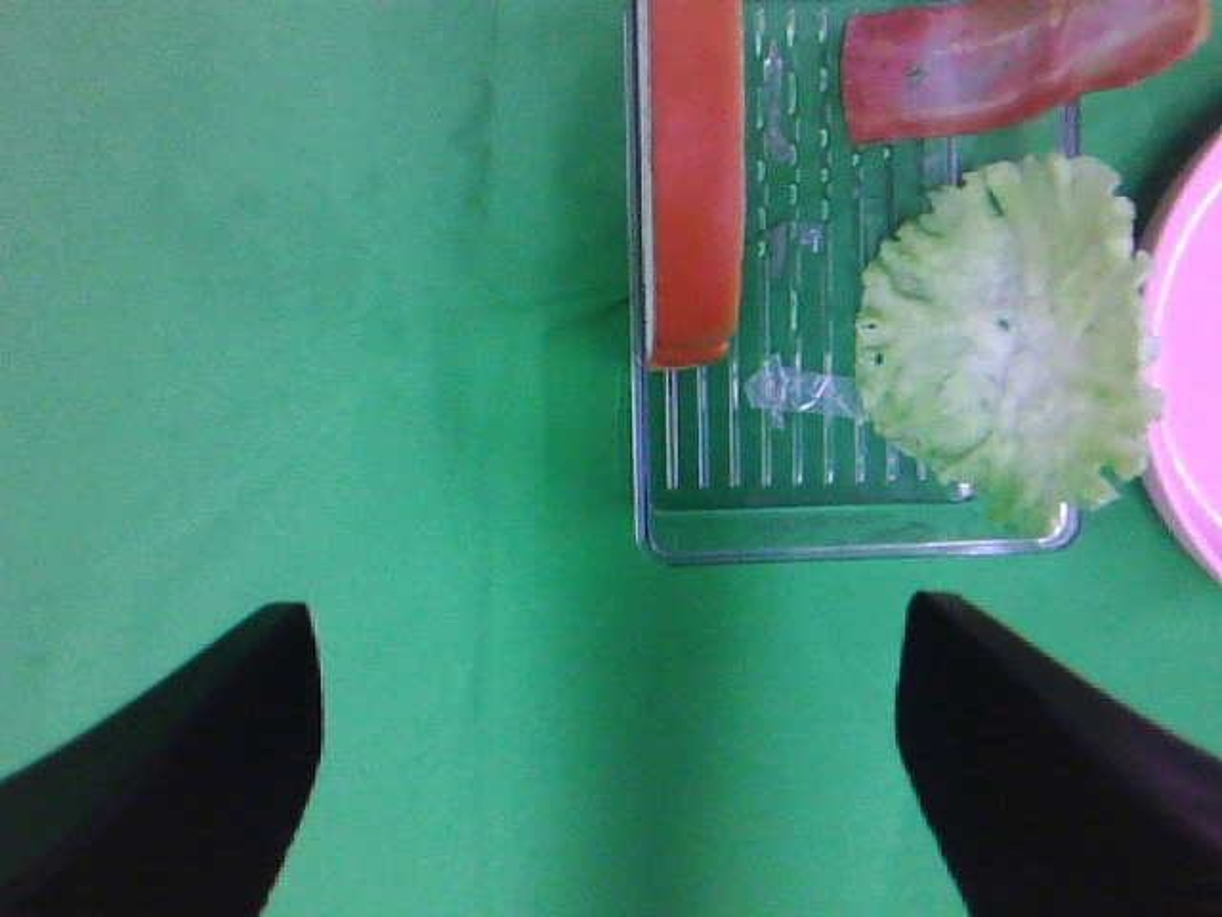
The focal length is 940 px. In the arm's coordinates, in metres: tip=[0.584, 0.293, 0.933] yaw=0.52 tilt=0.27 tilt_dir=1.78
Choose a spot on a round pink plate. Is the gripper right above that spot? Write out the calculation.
Round pink plate: at (1186, 228)
Going straight down, the gripper lands at: (544, 447)
Error right in the picture ≈ 0.209 m
Error up in the picture ≈ 0.076 m
Picture right, in the arm's axes = (cos(yaw), sin(yaw)) = (cos(0.52), sin(0.52)) = (0.868, 0.497)
Picture up, in the arm's axes = (-sin(yaw), cos(yaw)) = (-0.497, 0.868)
Move = error right · picture right + error up · picture up = 0.209 · (0.868, 0.497) + 0.076 · (-0.497, 0.868) = (0.144, 0.170) m
New position = tip + move = (0.584, 0.293) + (0.144, 0.170) = (0.728, 0.463) m
Length of the move = √(0.144² + 0.170²) = 0.223 m
Lined up (within 0.02 m)? 0.223 ≥ 0.02, so no
